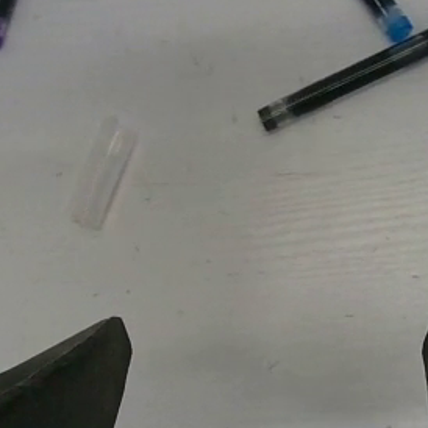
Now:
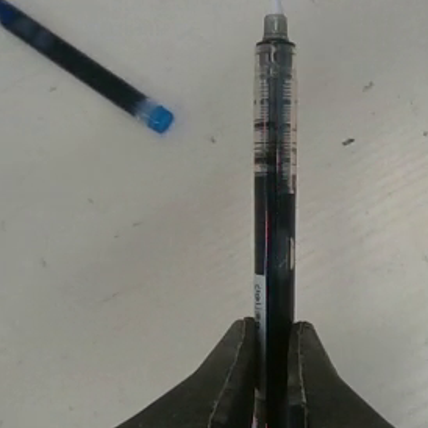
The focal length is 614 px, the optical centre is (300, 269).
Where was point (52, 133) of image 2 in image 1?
[289, 3]
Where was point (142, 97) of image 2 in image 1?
[392, 2]
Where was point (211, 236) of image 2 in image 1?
[403, 155]
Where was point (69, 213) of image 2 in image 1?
[277, 82]
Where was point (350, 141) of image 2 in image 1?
out of view
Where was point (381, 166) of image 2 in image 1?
out of view
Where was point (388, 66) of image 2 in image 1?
out of view
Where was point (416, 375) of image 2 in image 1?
out of view
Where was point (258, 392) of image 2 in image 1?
moved
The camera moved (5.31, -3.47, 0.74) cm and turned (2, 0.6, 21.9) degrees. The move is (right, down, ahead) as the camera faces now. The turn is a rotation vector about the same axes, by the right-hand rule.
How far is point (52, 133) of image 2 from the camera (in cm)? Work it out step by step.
In image 1: (289, 3)
Lens distortion: small
With the camera's turn undone = (289, 3) rotated by (-2, -0.6, -21.9) degrees = (190, 51)
Shift in x = 190 − 52 = 138 px
Pixels from centre = 190 − 300 = -110 px
Depth = (focal length × move right − pixels from centre × move ahead) ÷ shift = (614 × 5.31 − (-110) × 0.74) ÷ 138 = (3260.34 − (-81.4)) ÷ 138 = 3341.74 ÷ 138 = 24.2 cm
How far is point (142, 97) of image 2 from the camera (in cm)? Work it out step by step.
In image 1: (392, 2)
Lens distortion: small
With the camera's turn undone = (392, 2) rotated by (-2, -0.6, -21.9) degrees = (284, 13)
Shift in x = 284 − 142 = 142 px
Pixels from centre = 284 − 300 = -16 px
Depth = (focal length × move right − pixels from centre × move ahead) ÷ shift = (614 × 5.31 − (-16) × 0.74) ÷ 142 = (3260.34 − (-11.84)) ÷ 142 = 3272.18 ÷ 142 = 23.0 cm
